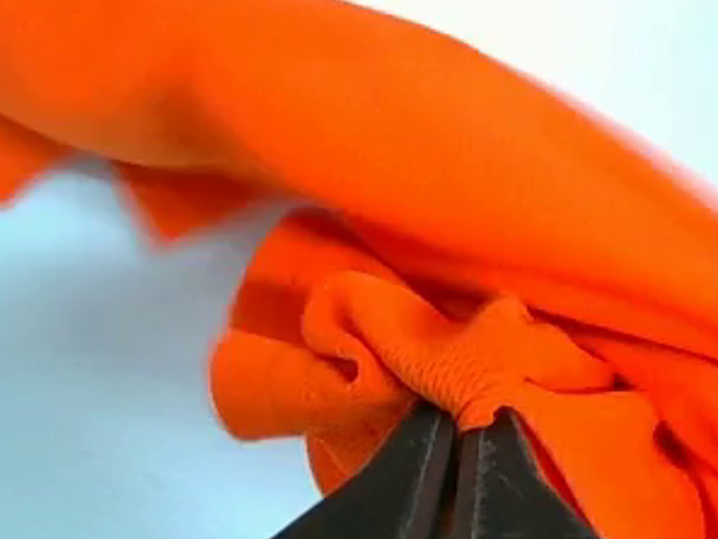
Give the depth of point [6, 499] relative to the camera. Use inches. 13.7
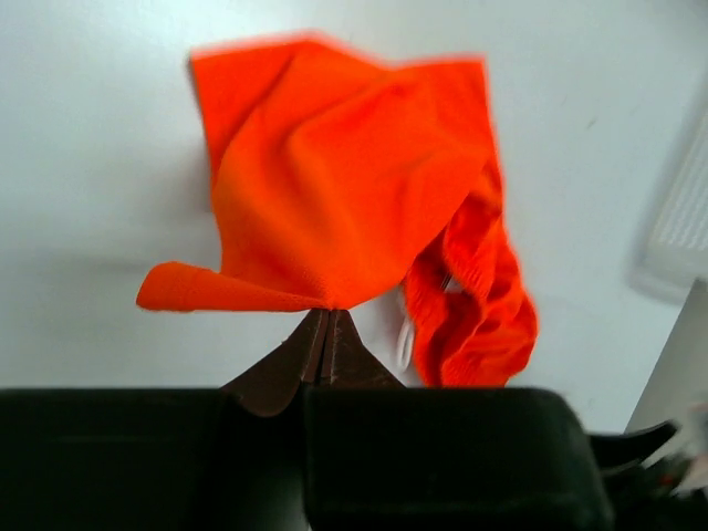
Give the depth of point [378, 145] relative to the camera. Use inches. 13.6
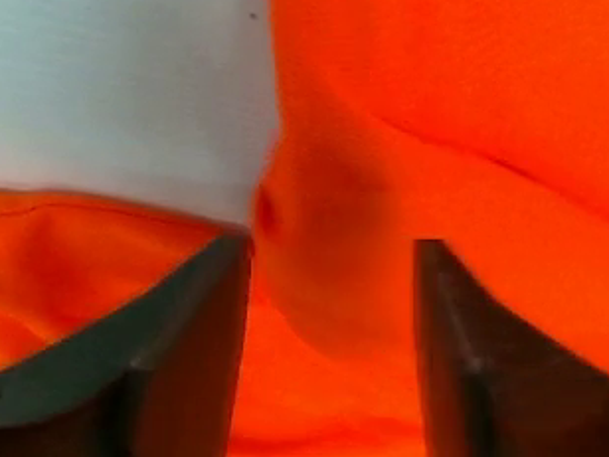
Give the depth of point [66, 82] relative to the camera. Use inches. 7.9
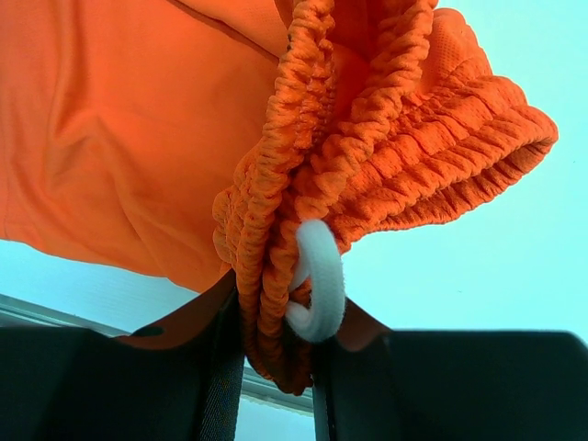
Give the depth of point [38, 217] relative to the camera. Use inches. 10.1
